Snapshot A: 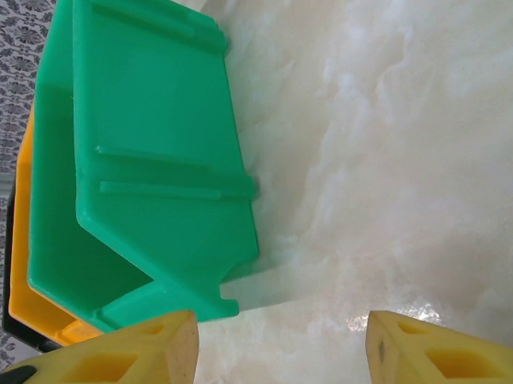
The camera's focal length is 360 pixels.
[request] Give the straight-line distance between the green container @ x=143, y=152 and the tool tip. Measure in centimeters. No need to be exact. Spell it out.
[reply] Nine centimetres.
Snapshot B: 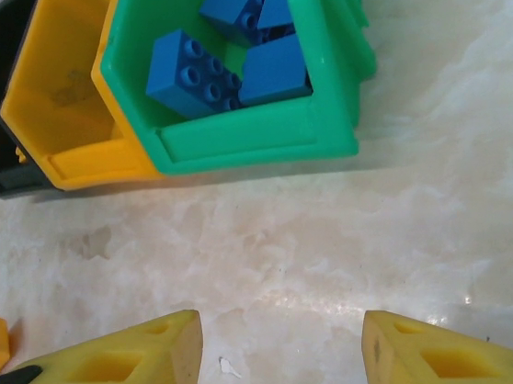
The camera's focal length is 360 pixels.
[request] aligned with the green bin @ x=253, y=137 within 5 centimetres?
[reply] Yes.
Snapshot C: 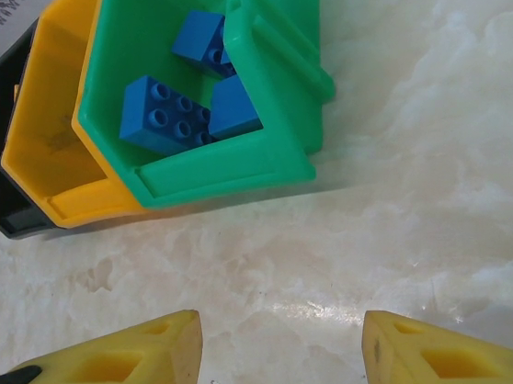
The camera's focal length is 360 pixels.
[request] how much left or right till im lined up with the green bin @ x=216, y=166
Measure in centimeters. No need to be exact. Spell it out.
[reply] Three centimetres left.
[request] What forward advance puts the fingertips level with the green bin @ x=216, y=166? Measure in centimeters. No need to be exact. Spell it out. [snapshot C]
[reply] Ten centimetres.
